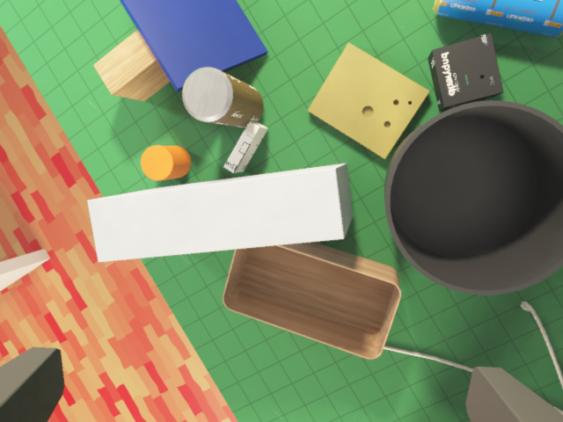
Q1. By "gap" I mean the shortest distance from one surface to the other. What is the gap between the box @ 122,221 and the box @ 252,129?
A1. 0.7cm

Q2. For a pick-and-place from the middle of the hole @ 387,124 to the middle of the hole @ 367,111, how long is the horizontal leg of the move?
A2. 2.7cm

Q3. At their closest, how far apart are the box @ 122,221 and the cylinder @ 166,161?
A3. 1.0cm

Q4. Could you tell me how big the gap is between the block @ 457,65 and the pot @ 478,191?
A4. 0.6cm

